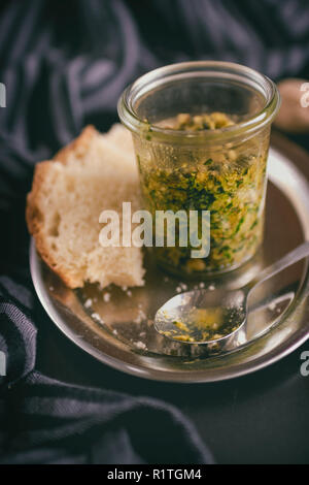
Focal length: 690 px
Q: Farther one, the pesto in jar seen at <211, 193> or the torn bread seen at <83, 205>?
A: torn bread
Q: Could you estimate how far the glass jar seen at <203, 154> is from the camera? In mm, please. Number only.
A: 290
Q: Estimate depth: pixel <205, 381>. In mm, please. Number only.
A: 270
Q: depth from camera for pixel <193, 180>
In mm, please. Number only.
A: 291
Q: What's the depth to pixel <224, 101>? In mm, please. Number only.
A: 337
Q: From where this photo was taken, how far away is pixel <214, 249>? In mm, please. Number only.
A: 312
